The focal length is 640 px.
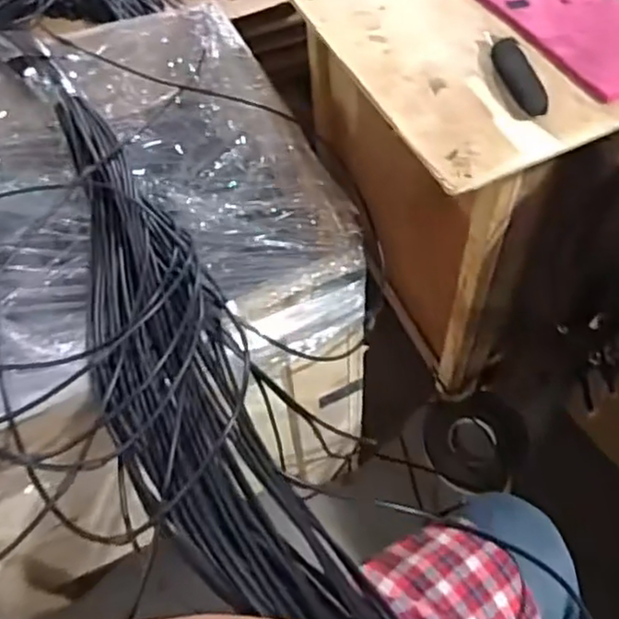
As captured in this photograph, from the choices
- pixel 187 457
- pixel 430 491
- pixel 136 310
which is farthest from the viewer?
pixel 430 491

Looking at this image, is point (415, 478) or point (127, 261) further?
point (415, 478)

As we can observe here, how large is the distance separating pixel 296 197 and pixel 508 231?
0.253 metres

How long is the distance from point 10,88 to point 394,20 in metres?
0.536

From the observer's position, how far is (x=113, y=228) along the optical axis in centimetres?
64.5

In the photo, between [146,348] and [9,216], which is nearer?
[146,348]

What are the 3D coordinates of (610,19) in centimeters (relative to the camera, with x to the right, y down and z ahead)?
(28.7, -27.5, 55.6)

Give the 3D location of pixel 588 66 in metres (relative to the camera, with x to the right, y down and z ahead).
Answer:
(0.243, -0.212, 0.518)

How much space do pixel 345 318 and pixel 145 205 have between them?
239mm

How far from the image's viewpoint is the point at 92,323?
609 mm

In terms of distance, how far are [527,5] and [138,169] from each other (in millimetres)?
464

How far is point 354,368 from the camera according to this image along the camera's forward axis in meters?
0.830

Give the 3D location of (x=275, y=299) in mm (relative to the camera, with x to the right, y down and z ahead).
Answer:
(-30, -14, 611)

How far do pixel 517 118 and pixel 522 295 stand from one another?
0.474 metres

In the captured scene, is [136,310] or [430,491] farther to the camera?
[430,491]

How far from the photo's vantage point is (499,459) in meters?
1.127

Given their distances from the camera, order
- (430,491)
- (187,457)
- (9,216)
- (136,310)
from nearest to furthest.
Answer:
(187,457), (136,310), (9,216), (430,491)

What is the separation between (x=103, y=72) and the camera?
0.809m

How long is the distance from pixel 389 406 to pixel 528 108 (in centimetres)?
80.3

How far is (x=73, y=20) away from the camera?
1.024 m

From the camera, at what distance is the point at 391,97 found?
0.533m

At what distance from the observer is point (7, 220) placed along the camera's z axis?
2.297 feet

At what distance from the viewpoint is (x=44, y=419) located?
1.919 feet
